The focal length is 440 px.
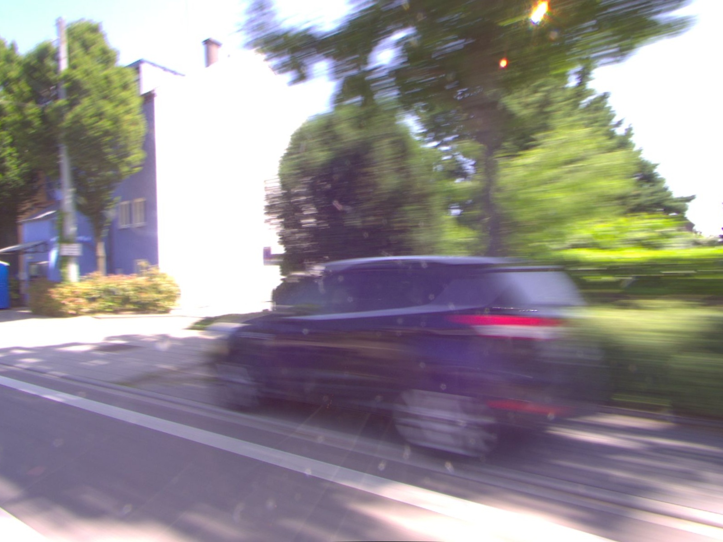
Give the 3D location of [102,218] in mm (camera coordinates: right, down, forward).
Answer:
(-10577, -2057, 18816)

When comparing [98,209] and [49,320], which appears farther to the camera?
[98,209]

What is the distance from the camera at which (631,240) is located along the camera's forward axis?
12673mm

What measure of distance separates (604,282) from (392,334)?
6.66 meters

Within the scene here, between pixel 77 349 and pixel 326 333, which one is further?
pixel 77 349

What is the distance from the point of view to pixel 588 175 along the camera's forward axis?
943 cm

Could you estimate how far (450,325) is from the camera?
3554 millimetres

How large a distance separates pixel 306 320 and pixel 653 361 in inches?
158

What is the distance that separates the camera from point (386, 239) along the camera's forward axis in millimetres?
12984

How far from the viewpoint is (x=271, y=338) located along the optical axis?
4.89 metres

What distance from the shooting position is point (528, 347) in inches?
134

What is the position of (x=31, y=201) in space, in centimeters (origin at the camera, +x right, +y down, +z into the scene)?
(-1838, -372, 2593)

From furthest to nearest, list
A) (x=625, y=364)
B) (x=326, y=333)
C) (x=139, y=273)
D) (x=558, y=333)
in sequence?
(x=139, y=273)
(x=625, y=364)
(x=326, y=333)
(x=558, y=333)

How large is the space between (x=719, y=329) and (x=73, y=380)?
9.20 metres

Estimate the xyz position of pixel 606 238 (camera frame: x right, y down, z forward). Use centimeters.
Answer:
(709, -90, 1247)

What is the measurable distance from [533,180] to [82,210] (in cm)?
1771

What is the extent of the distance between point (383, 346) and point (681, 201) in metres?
41.9

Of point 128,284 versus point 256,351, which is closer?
point 256,351

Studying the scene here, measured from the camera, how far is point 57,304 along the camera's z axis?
17.1m

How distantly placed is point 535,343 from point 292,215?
991 centimetres

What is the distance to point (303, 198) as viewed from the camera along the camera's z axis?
11870 millimetres

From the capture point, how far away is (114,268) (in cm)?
2260

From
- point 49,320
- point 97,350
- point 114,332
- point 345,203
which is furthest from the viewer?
point 49,320
